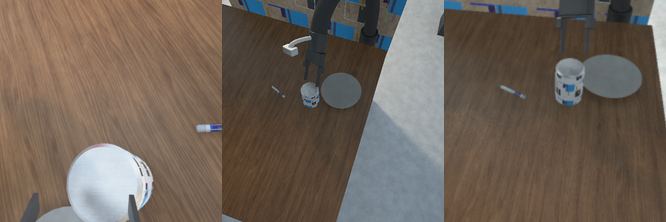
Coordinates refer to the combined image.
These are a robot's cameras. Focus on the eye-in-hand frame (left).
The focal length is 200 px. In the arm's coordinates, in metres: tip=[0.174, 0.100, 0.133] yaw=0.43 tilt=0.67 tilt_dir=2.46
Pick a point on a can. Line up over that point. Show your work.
Can: at (107, 183)
Going straight down, the gripper lands at: (99, 197)
Gap right in the image: about 0.008 m
Gap up in the image: about 0.012 m
Image right, in the arm's axes = (cos(yaw), sin(yaw)) = (cos(0.43), sin(0.43)) = (0.909, 0.417)
Image up, in the arm's axes = (-sin(yaw), cos(yaw)) = (-0.417, 0.909)
Move = gap right * image right + gap up * image up = 0.008 * (0.909, 0.417) + 0.012 * (-0.417, 0.909) = (0.002, 0.014) m
New position = tip + move = (0.174, 0.100) + (0.002, 0.014) = (0.176, 0.114) m
Length of the move = sqrt(0.002^2 + 0.014^2) = 0.014 m
Lined up before moving (within 0.02 m)? 0.014 < 0.02, so yes
